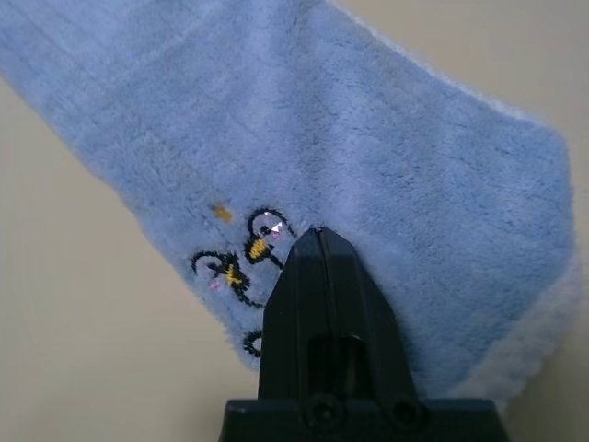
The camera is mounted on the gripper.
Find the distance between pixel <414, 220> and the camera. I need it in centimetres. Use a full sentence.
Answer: Along the camera's viewing axis, pixel <414, 220> is 11.6 cm out.
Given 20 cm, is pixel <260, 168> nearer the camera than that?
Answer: yes
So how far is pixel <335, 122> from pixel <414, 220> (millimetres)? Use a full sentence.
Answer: Measured in 3D, the distance from pixel <335, 122> to pixel <414, 220> is 42 mm.
